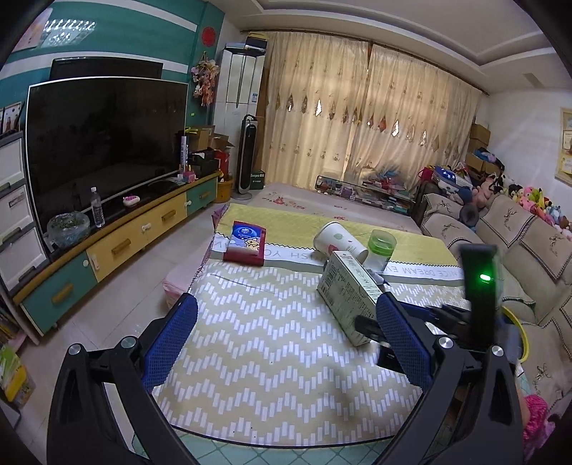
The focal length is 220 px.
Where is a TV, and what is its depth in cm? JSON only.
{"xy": [104, 149], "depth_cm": 99.9}
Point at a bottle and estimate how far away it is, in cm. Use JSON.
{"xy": [96, 200], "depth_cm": 87.3}
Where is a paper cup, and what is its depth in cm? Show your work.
Pixel: (332, 238)
Opposite edges: (319, 230), (364, 260)
Span in pixels = √((364 − 319)² + (260 − 230)²) = 54 px
Real span ≈ 10.0 cm
Depth = focal length × real span / span in pixels = 220 × 10.0 / 54 = 40.7 cm
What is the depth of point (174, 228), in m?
1.724
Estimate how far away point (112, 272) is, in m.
1.148
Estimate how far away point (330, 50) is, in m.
2.016
